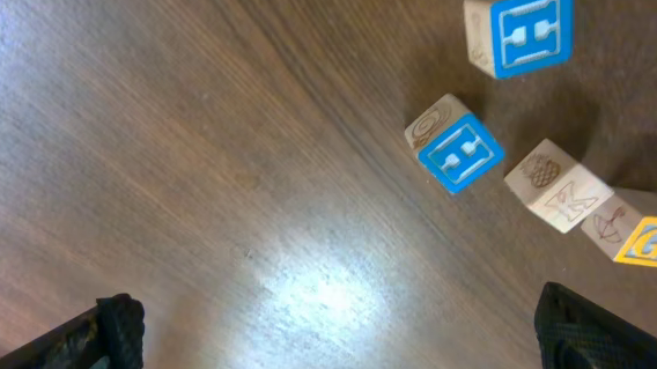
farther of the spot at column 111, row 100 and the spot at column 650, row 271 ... The spot at column 650, row 271.
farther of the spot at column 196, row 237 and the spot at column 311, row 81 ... The spot at column 196, row 237.
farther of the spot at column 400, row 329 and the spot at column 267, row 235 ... The spot at column 400, row 329.
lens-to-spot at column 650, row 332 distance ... 27.5 cm.
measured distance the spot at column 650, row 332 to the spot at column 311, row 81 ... 30.7 cm.
